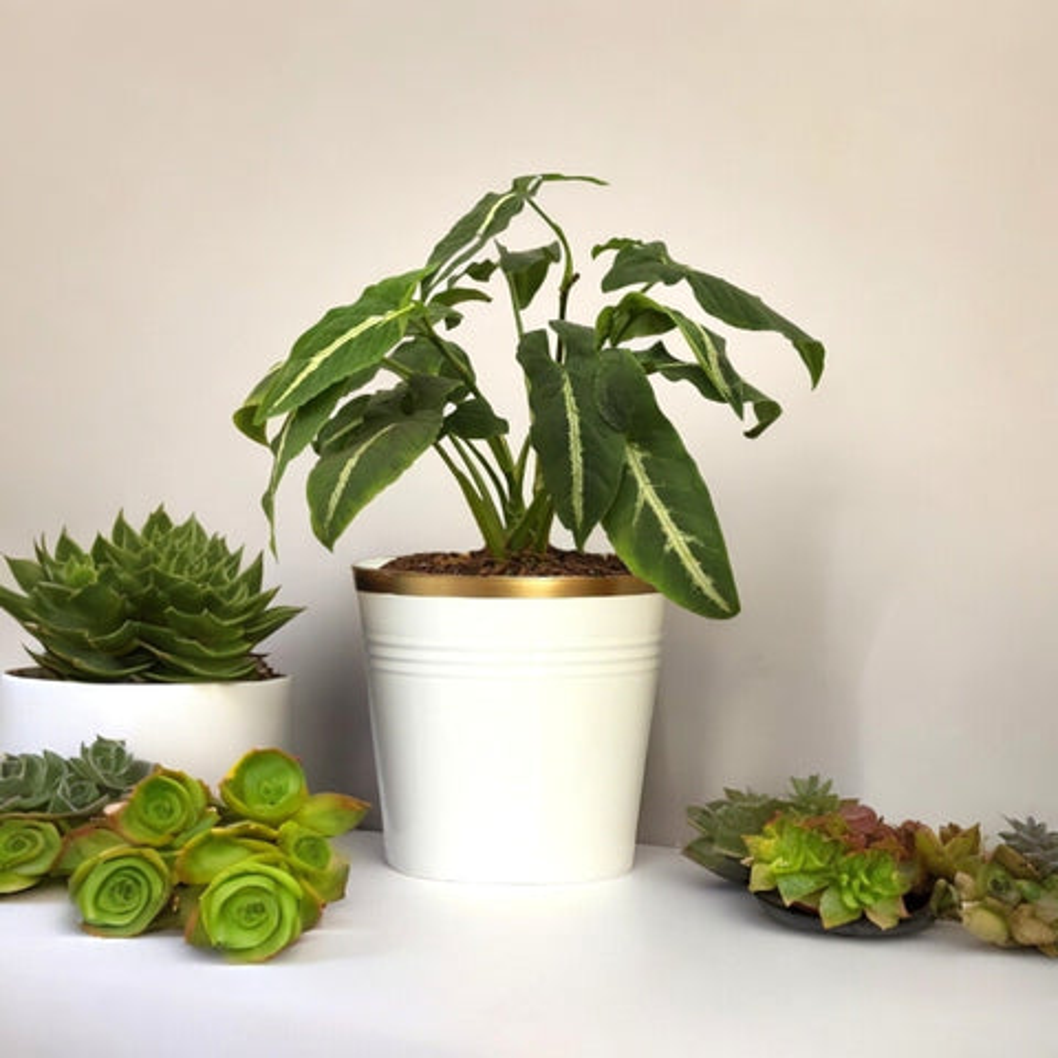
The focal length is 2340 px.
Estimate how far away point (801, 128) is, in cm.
114.6
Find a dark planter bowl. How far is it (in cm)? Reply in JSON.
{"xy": [849, 926], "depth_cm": 96.7}
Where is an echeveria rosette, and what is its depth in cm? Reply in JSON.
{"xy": [827, 873], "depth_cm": 96.1}
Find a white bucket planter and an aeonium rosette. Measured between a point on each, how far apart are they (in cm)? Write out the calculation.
White bucket planter: pixel (510, 721), depth ≈ 104.0 cm
Aeonium rosette: pixel (252, 911), depth ≈ 94.6 cm
Offset in the image plane ≈ 12.4 cm
Depth offset = 104.0 - 94.6 = 9.4 cm
Total distance = √(offset in the image plane² + depth offset²) = √(12.4² + 9.4²) = 15.6 cm
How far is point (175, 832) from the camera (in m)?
0.991
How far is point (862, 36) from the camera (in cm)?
112.9
